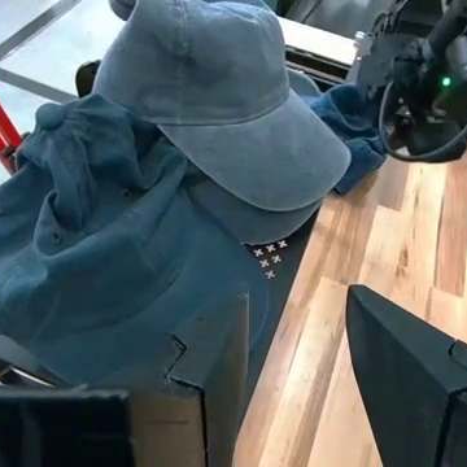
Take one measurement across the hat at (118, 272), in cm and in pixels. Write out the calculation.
True size ≈ 15.5 cm
Opposite edges: (59, 377), (185, 157)
Size in pixels = √((185 − 59)² + (377 − 157)²) = 254 px
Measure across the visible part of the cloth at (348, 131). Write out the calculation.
True size ≈ 14.0 cm
Opposite edges: (334, 87), (363, 177)
Size in pixels = √((363 − 334)² + (177 − 87)²) = 95 px
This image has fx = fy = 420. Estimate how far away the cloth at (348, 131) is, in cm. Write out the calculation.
Distance from the camera = focal length × true size ÷ size in pixels = 420 × 14.0 ÷ 95 = 61.9 cm
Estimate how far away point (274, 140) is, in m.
0.305
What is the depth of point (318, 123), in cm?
34.3
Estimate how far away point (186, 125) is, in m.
0.281
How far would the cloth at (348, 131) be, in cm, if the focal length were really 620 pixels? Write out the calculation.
Distance from the camera = focal length × true size ÷ size in pixels = 620 × 14.0 ÷ 95 = 91.4 cm
